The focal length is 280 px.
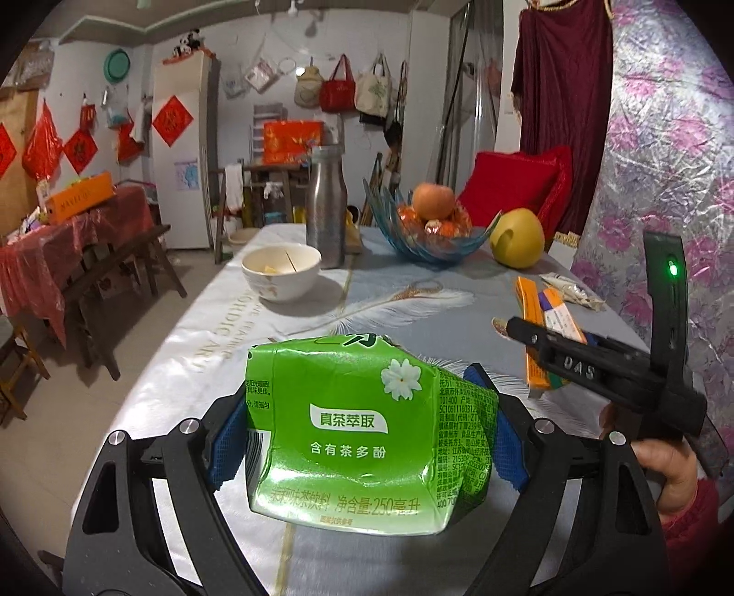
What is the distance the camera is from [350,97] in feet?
5.75

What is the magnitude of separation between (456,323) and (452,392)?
294mm

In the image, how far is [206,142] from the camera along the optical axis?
5.687ft

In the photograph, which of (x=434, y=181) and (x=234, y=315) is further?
(x=434, y=181)

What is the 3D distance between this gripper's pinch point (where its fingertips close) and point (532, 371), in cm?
14.7

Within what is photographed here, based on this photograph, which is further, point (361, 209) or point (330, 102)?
point (361, 209)

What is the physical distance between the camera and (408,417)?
0.08 m

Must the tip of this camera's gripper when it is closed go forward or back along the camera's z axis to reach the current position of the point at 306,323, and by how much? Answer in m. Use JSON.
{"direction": "forward", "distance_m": 0.203}

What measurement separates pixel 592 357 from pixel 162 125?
2.59 m

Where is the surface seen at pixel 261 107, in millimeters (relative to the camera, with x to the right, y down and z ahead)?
(-805, -1418, 1708)

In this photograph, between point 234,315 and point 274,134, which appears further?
point 274,134

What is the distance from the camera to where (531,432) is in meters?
0.07

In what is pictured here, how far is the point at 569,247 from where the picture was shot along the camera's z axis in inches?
26.54

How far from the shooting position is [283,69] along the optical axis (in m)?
1.65

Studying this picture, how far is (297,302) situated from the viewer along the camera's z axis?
37.2cm

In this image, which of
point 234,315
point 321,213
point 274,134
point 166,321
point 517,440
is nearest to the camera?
point 517,440

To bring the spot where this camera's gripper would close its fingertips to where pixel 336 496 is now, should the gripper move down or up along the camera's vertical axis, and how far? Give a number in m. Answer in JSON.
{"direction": "down", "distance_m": 0.026}

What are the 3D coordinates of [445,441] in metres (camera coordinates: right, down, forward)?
(0.023, 0.044, 0.074)

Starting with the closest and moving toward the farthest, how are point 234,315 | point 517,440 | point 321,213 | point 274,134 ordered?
1. point 517,440
2. point 234,315
3. point 321,213
4. point 274,134

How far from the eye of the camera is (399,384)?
0.08 meters

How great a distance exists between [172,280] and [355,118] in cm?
176.7

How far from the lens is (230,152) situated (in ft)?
6.44

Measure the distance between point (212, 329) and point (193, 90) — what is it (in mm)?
2189

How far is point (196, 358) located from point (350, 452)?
0.26 meters

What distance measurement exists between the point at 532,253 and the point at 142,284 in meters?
2.18

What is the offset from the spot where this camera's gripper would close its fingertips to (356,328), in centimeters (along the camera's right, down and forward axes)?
(-1.1, 0.6, 19.9)

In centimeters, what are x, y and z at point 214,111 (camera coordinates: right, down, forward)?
(-126.3, -151.9, 173.6)
